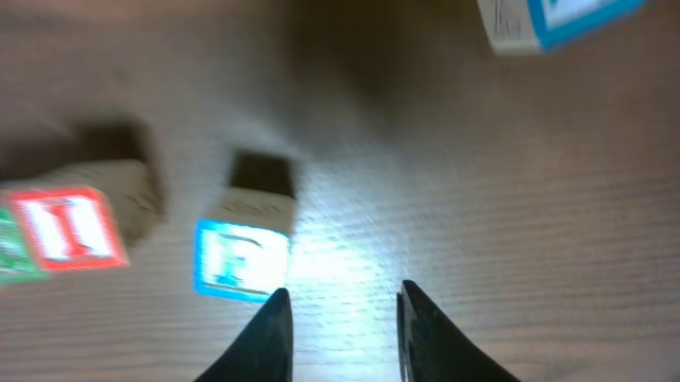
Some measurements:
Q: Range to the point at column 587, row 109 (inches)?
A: Somewhere near 5.1 inches.
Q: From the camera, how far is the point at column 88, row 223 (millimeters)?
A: It's about 111 millimeters away.
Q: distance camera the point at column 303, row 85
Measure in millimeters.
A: 126 millimeters from the camera.
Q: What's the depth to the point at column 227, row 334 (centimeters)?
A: The point at column 227, row 334 sits about 16.5 centimeters away.
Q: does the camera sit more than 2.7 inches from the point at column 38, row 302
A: Yes.
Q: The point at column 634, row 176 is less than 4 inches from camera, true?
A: No.
